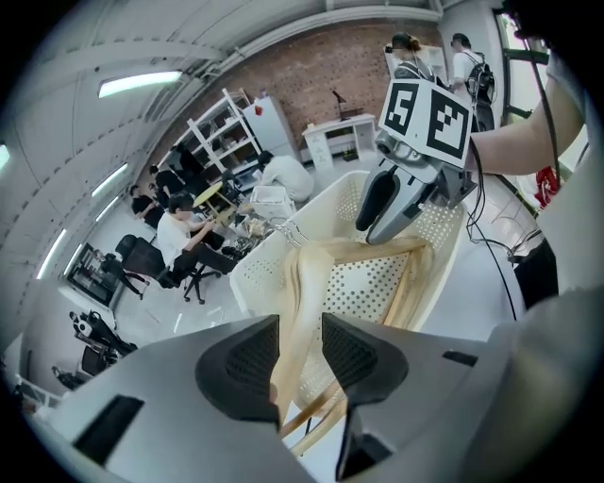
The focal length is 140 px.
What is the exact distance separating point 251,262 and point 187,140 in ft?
13.72

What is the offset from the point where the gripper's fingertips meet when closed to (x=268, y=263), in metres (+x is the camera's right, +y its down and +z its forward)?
(-0.072, -0.013, 0.164)

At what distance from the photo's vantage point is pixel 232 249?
1.82 meters

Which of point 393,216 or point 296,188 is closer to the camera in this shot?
point 393,216

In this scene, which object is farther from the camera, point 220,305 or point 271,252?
point 220,305

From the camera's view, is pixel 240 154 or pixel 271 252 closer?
pixel 271 252

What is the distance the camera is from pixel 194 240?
4.009 ft

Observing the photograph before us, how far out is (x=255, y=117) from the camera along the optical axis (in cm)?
194.8

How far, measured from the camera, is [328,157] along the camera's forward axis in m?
2.48

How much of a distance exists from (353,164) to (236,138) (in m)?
2.61

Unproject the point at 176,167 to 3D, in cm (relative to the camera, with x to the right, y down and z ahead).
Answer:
(-275.6, -167.9, 236.1)

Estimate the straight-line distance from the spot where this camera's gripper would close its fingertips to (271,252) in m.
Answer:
0.18

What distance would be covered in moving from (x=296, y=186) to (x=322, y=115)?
1.95 meters

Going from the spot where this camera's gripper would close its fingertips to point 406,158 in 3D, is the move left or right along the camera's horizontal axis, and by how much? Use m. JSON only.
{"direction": "right", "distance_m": 0.105}

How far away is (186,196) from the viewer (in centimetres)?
118.9

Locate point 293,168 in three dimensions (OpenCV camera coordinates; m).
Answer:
(-0.109, -0.949, 1.698)

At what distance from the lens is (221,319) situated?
1.33m

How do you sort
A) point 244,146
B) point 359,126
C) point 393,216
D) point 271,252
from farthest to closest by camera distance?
point 244,146, point 359,126, point 271,252, point 393,216

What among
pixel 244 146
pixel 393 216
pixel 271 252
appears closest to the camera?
pixel 393 216

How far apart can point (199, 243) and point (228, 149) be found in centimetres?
245.7

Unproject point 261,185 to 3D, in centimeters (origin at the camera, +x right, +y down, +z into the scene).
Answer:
(-51.0, -74.3, 173.6)

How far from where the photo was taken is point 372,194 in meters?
0.19

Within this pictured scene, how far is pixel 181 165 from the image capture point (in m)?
2.33

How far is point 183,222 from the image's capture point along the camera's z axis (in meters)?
1.27

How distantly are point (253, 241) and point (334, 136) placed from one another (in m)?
2.69

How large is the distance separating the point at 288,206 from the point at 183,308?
80.82 inches

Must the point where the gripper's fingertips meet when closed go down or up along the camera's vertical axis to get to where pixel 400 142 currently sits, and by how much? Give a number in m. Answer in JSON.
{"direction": "up", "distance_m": 0.162}
